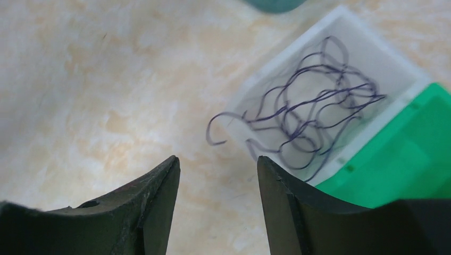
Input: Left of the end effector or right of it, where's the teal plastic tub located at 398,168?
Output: right
